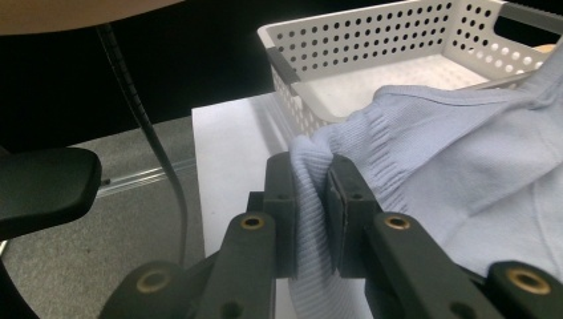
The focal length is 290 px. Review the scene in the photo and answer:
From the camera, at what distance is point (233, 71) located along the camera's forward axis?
3.864 ft

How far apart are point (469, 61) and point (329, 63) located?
0.189 m

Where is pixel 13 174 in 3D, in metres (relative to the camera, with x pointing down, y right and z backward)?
(0.014, -0.239, -0.256)

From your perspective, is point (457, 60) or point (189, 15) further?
point (189, 15)

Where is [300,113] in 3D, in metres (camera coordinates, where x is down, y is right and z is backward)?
(-0.044, 0.019, -0.283)

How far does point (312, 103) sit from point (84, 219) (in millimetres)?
1277

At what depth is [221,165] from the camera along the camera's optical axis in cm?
29.4

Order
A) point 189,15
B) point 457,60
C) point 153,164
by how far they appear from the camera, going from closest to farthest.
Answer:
1. point 457,60
2. point 189,15
3. point 153,164

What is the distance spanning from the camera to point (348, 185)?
8.2 cm

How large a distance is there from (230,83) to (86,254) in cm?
84.2

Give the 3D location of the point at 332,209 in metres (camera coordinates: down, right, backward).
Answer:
(0.015, 0.015, -0.085)

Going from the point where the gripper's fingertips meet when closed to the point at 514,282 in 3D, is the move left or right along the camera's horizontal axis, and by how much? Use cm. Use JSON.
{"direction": "right", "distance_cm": 3.5}

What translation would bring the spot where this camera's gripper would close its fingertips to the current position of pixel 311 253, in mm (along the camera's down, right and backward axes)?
(22, 0, 26)

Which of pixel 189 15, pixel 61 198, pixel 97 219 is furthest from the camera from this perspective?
pixel 97 219

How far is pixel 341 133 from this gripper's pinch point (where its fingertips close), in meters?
0.036

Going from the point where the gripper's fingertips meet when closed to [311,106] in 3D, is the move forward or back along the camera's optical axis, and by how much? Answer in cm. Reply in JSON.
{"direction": "forward", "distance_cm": 10.1}

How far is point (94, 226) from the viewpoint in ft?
3.681

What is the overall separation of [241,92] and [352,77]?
3.014 feet

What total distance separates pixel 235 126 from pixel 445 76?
0.285m

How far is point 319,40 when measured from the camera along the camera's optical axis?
0.365m

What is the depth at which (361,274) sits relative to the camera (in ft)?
0.255

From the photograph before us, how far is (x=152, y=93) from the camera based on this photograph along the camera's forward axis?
3.970ft

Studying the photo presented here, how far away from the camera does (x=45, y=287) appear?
95.3 cm

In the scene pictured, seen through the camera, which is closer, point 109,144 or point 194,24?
point 194,24

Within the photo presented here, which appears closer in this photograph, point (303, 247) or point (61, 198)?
point (303, 247)

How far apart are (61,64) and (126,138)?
50.5 cm

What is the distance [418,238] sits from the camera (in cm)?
6.3
